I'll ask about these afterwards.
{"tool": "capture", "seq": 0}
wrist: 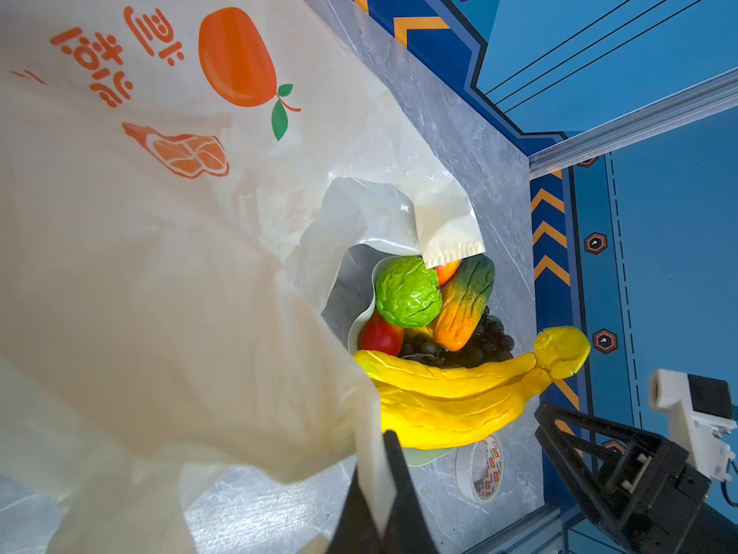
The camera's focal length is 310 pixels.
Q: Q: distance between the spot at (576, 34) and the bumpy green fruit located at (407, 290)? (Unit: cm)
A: 51 centimetres
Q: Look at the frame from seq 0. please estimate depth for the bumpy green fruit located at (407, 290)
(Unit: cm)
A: 30 centimetres
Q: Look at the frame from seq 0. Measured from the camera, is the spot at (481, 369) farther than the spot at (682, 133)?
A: no
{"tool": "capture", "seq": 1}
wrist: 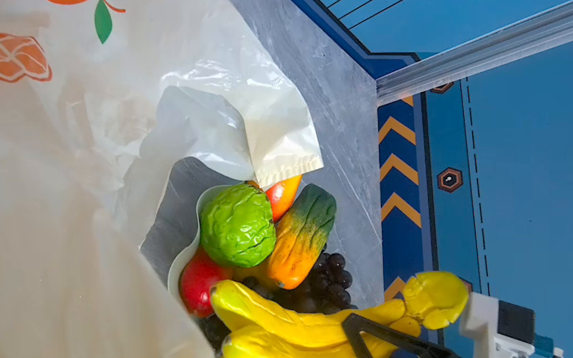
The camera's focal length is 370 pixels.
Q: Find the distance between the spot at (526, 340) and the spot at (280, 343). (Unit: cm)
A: 20 centimetres
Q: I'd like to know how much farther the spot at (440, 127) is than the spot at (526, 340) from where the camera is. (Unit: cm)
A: 50 centimetres
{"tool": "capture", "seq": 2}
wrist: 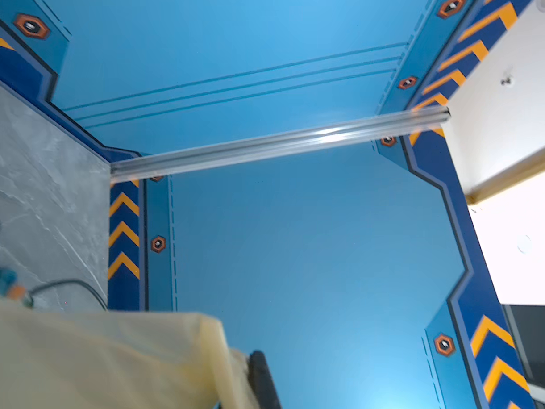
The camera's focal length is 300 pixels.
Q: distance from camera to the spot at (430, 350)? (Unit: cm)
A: 73 centimetres
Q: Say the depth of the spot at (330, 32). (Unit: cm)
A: 54 centimetres
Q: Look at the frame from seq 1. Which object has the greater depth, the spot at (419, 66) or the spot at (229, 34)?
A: the spot at (419, 66)
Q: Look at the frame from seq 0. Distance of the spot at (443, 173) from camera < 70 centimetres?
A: yes
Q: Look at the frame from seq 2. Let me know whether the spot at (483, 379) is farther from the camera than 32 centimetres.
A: yes
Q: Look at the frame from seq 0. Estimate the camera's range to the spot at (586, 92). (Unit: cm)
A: 58 centimetres
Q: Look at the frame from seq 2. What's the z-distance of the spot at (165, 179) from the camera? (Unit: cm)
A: 87 centimetres
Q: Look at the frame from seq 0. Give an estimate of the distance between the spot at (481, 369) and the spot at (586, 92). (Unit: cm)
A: 59 centimetres
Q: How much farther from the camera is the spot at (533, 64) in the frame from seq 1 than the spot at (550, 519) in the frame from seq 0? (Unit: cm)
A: 16 centimetres
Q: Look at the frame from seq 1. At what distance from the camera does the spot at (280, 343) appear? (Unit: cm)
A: 25 centimetres
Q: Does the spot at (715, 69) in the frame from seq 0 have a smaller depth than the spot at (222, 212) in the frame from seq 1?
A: no
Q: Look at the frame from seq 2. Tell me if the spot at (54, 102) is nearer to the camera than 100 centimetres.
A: yes
